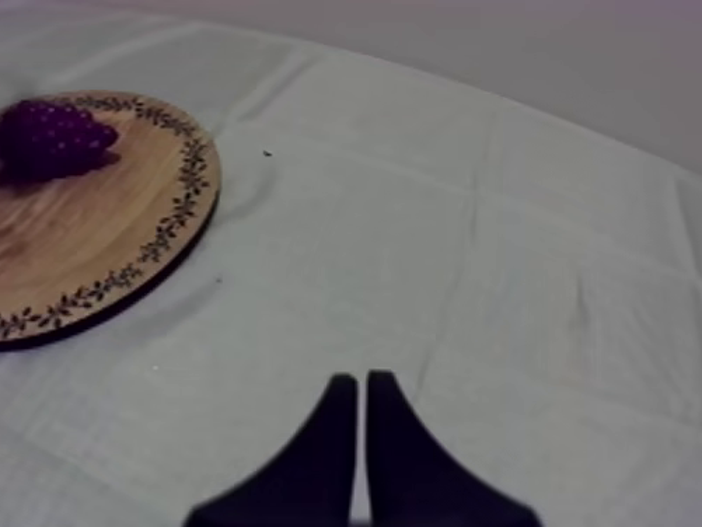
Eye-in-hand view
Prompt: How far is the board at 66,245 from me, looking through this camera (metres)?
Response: The photo places the board at 66,245 at a depth of 0.320 meters.

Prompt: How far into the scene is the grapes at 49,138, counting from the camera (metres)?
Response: The distance from the camera to the grapes at 49,138 comes out to 0.340 meters.

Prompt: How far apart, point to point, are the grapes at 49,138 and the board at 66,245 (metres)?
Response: distance from the grapes at 49,138 to the board at 66,245 is roughly 0.086 meters

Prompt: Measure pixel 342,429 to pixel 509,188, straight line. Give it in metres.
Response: The actual distance between pixel 342,429 and pixel 509,188 is close to 0.405 meters.

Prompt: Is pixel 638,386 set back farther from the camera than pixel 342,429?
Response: yes

